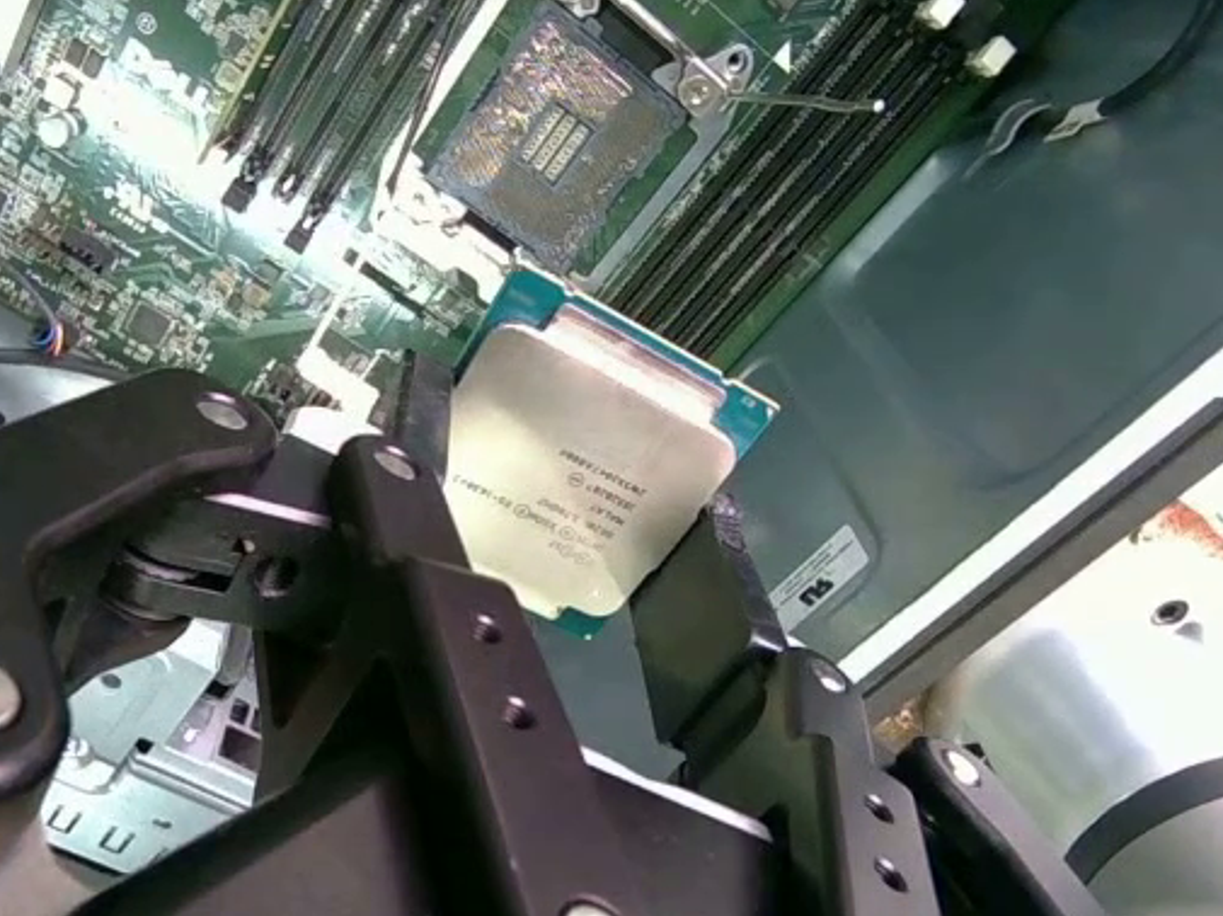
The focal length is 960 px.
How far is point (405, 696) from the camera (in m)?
0.081
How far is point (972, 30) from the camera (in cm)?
24.7
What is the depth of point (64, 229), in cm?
29.3
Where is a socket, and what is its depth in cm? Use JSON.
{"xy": [560, 119], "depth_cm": 27.3}
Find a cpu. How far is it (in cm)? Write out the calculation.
Pixel: (584, 481)
Opposite edges: (451, 390), (689, 527)
Apparent size = √((689 − 451)² + (527 − 390)²) = 275 px
Actual size ≈ 4.3 cm
Depth = focal length × actual size ÷ apparent size = 960 × 4.3 ÷ 275 = 15.0 cm
